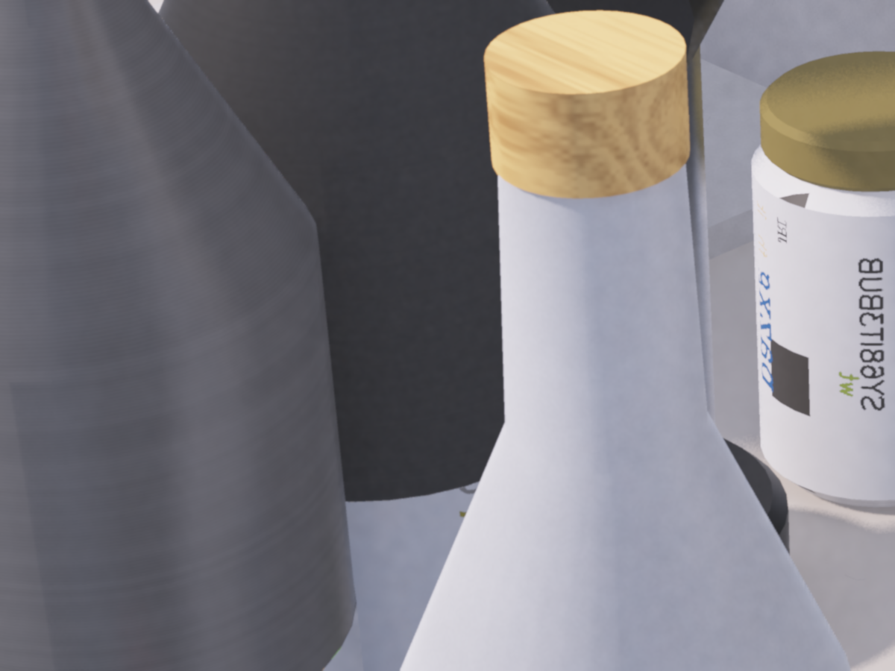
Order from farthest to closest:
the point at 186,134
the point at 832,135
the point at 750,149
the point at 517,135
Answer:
1. the point at 750,149
2. the point at 832,135
3. the point at 186,134
4. the point at 517,135

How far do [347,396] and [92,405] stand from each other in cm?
10.0

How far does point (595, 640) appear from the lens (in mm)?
516

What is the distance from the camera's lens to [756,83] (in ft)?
3.839

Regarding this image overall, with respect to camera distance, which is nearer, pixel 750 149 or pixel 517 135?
pixel 517 135

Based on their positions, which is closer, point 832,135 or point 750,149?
point 832,135

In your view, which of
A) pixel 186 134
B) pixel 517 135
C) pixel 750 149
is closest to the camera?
pixel 517 135

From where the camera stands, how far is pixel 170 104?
0.572 m

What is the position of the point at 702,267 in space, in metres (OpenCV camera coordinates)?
(0.065, -0.017, 0.846)

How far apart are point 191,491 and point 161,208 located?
0.050 meters

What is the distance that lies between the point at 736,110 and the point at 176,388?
23.90 inches

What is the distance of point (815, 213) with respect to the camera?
89.8cm

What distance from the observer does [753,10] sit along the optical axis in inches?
45.55

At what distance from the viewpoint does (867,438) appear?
925mm

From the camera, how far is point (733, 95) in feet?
3.815

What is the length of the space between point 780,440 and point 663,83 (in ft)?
1.528

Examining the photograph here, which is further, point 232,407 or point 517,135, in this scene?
point 232,407

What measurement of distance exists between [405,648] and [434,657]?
14.9 centimetres

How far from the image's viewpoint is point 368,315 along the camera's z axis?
0.648 m

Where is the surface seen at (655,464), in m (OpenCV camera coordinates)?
(0.032, 0.020, 0.514)

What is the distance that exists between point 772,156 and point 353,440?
277 mm

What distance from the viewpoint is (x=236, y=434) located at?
580 millimetres

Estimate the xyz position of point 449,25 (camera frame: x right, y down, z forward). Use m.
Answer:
(0.000, -0.059, 0.637)
